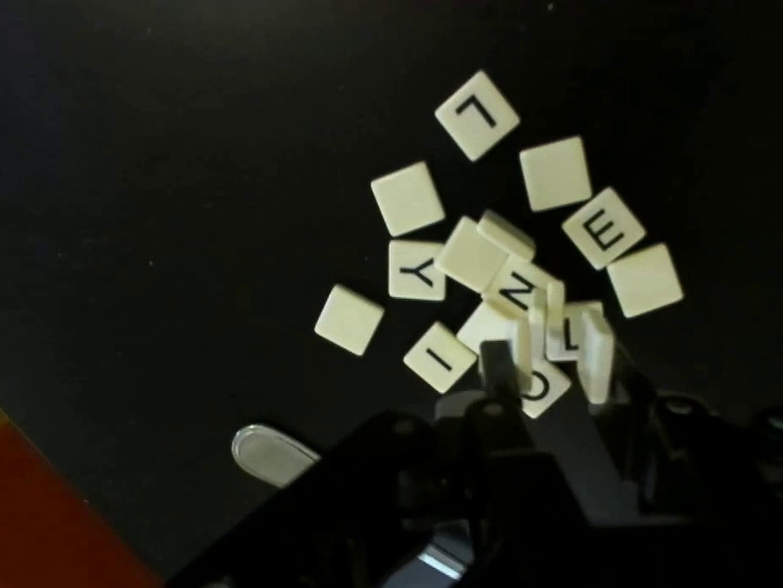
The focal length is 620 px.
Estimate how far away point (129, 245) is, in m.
0.21
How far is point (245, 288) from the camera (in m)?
0.21
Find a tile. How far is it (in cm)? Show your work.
Location: (477, 116)
Endpoints: (456, 91), (498, 142)
Size in pixels = sqrt((498 - 456)^2 + (142 - 91)^2) = 66 px
True size: about 1.9 cm
Depth = focal length * true size / size in pixels = 620 * 1.9 / 66 = 17.8 cm
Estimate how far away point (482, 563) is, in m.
0.09
